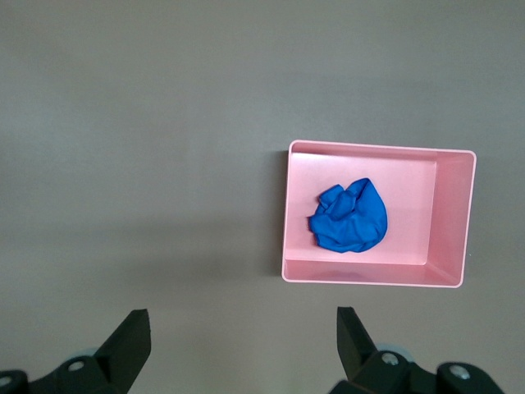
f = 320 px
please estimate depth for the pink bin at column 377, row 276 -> ~23.2 inches.
